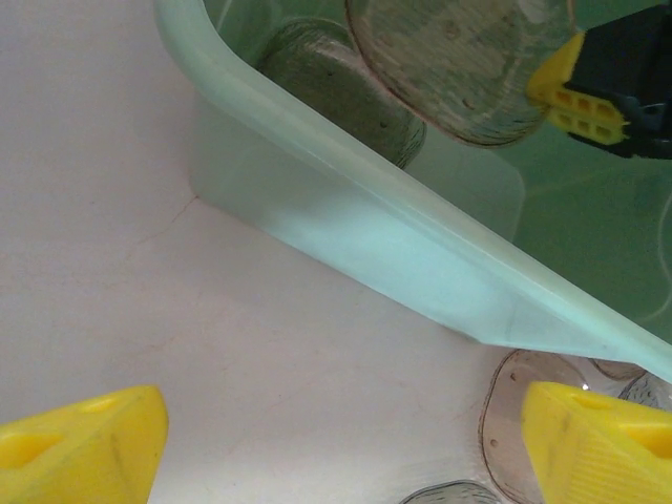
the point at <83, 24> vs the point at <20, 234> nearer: the point at <20, 234>
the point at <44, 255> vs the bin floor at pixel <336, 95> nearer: the point at <44, 255>
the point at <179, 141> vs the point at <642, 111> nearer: the point at <642, 111>
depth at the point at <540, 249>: 399 mm
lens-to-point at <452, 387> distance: 372 mm
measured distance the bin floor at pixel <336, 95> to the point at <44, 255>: 252 mm
